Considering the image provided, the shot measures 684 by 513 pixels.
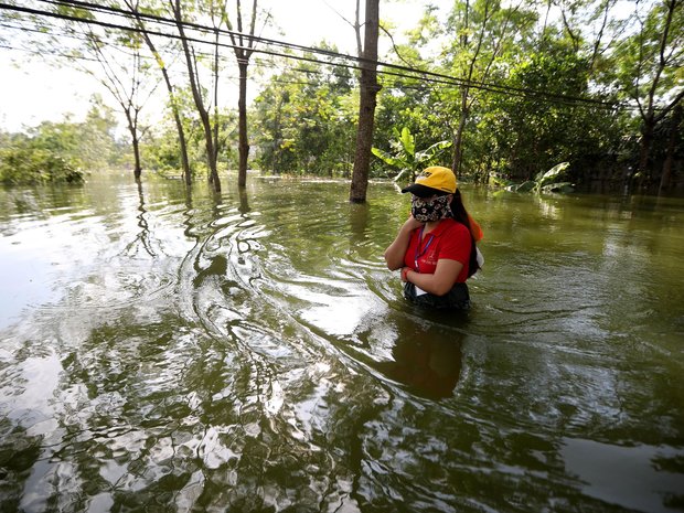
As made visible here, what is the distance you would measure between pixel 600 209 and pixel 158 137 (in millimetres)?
36632

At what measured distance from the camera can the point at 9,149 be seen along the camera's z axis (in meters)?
22.3

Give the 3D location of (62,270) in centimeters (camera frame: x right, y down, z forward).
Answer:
(-371, 19, 468)

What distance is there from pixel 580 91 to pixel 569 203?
32.0 feet

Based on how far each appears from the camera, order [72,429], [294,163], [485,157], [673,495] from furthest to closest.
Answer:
[294,163] → [485,157] → [72,429] → [673,495]

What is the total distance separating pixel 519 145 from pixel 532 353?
2111 cm

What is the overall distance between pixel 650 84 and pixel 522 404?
24597 mm

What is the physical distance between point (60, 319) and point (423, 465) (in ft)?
11.3

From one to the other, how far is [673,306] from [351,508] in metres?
4.03

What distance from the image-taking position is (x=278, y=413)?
2.10 metres

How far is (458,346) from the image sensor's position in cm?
292

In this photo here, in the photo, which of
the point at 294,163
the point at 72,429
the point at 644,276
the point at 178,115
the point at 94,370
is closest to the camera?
the point at 72,429

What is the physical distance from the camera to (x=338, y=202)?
1240 cm

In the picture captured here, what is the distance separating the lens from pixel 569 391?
7.59ft

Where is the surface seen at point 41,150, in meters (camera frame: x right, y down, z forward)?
(-20.22, -7.12, 23.70)

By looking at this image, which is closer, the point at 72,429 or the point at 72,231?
the point at 72,429

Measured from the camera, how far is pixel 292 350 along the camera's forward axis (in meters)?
2.81

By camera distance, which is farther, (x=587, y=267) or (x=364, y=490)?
(x=587, y=267)

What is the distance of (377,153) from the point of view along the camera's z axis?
57.3 feet

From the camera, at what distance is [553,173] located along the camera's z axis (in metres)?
16.7

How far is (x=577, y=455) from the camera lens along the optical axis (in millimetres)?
1790

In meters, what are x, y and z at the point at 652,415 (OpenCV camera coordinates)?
(1.81, 0.93, 2.06)

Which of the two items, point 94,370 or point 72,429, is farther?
point 94,370
